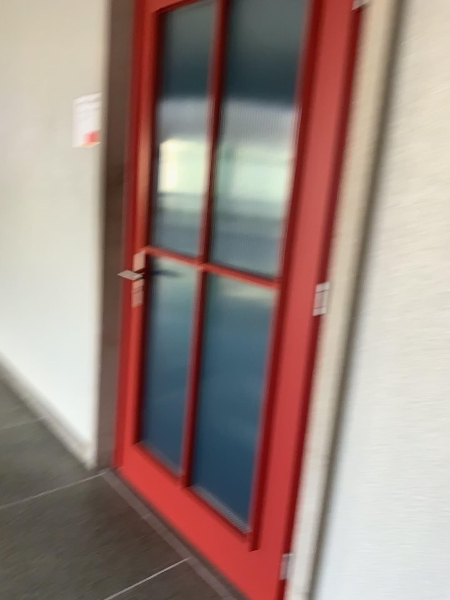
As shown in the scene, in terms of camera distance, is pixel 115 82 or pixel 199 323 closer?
pixel 199 323

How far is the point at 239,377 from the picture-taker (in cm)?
173

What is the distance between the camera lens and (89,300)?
241 cm

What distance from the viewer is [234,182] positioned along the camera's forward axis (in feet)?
5.55

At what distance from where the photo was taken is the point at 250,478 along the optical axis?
170 centimetres

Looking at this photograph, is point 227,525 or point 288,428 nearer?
point 288,428

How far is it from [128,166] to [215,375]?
952 millimetres

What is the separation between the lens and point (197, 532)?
1.97 meters

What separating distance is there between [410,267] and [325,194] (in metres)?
0.35

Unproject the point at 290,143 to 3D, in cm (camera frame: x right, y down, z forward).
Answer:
(19, -45, 145)

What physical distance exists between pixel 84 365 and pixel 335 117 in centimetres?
176

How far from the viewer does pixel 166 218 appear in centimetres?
228

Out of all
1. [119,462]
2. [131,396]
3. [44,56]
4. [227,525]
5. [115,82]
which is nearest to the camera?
[227,525]

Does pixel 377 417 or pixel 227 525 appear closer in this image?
pixel 377 417

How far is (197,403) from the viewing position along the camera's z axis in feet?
6.26

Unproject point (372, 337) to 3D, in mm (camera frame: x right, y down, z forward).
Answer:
(357, 95, 1218)

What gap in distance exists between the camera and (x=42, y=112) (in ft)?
8.77

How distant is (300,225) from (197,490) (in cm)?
113

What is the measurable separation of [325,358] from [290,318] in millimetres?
232

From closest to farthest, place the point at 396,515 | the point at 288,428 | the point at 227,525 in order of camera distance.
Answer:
1. the point at 396,515
2. the point at 288,428
3. the point at 227,525

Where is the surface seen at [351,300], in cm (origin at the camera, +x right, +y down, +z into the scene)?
(31, 0, 122)

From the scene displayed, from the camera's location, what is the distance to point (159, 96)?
200cm

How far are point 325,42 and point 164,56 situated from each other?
0.88 meters
